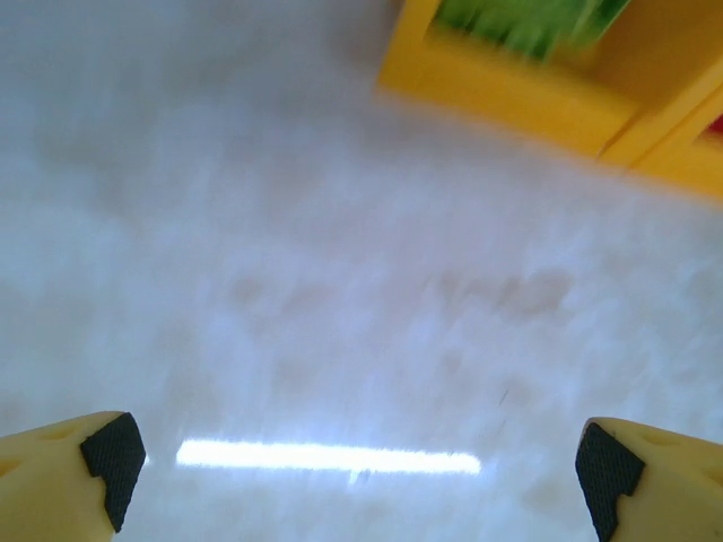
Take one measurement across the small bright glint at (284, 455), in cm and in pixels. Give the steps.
True span ≈ 15.3 cm
Opposite edges: (177, 452), (479, 462)
Span in pixels = sqrt((479 - 177)^2 + (462 - 452)^2) = 302 px
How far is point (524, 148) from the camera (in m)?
0.22
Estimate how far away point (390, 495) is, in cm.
22.8
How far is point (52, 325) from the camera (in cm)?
18.6
